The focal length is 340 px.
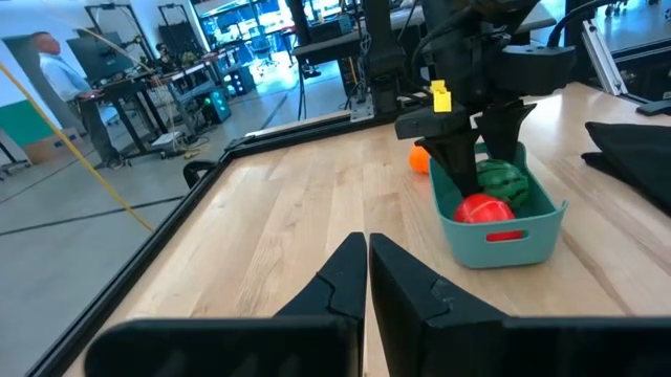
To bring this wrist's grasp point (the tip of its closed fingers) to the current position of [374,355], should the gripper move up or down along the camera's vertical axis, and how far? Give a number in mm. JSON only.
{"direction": "down", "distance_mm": 106}

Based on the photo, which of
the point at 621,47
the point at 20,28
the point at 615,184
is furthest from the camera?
the point at 20,28

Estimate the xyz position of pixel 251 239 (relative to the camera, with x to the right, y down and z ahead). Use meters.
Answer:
(-0.116, 0.064, 0.454)

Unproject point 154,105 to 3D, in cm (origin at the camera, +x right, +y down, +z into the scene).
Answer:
(-209.4, -98.7, 384.3)

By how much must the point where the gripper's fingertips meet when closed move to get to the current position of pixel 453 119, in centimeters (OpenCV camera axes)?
(8.4, -7.8, 16.8)

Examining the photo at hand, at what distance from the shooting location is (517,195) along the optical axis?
33.0 cm

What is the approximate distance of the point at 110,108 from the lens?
150.59 inches

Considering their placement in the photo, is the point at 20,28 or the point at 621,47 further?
the point at 20,28

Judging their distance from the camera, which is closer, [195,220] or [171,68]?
[195,220]

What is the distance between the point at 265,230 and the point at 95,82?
3963mm

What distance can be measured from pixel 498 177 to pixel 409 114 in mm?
114

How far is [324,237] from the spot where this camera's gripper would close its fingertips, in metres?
0.31

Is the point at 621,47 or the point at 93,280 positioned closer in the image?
the point at 621,47

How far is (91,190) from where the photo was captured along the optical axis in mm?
3537

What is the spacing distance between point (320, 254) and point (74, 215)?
3.51 metres

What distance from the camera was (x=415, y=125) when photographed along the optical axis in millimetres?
290

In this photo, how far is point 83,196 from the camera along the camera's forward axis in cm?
343.3

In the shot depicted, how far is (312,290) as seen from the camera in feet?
0.22

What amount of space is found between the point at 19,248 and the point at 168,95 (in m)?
1.99

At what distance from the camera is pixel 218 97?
172.10 inches

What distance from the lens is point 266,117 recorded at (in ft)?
12.39

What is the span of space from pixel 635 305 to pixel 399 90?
0.58m

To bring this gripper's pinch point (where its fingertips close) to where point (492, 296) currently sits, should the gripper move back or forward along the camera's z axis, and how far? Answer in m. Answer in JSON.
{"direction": "forward", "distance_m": 0.167}

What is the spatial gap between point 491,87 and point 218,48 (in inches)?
193.59

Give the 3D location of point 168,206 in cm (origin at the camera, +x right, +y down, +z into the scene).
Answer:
(-132.4, 11.8, 263.2)

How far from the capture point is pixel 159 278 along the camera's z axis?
429 millimetres

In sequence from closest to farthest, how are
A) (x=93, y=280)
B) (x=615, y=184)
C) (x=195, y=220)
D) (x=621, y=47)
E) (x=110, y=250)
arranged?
1. (x=615, y=184)
2. (x=195, y=220)
3. (x=621, y=47)
4. (x=93, y=280)
5. (x=110, y=250)
